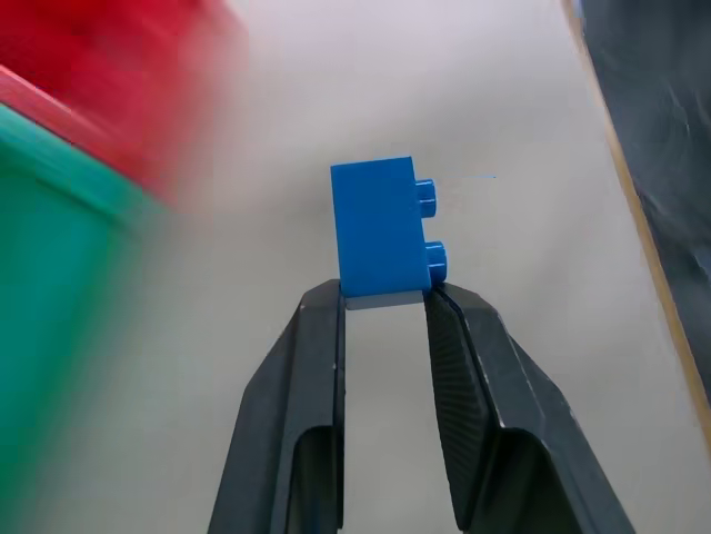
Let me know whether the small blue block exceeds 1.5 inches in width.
nope
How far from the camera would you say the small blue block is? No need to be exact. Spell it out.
four inches
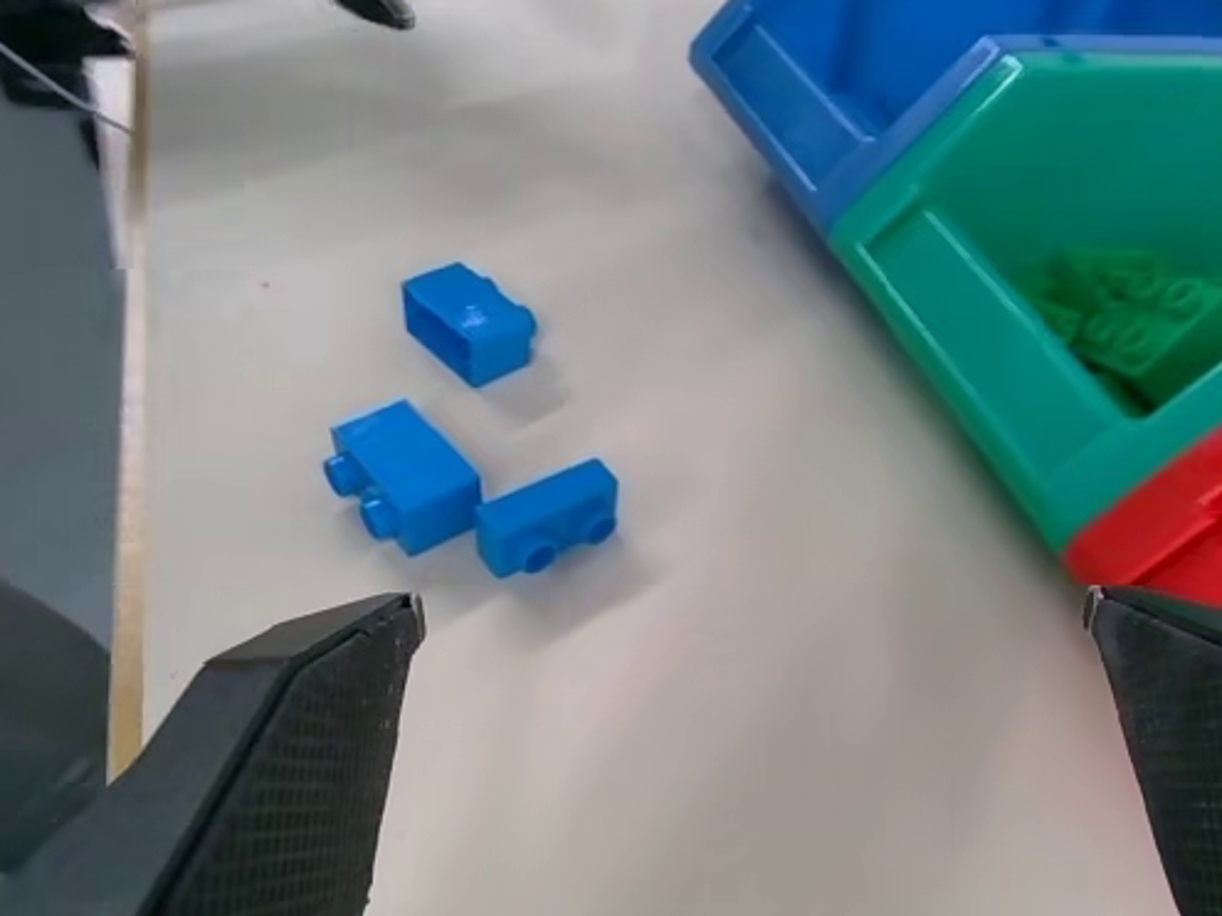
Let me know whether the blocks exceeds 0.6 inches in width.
yep
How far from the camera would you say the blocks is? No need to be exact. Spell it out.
ten inches
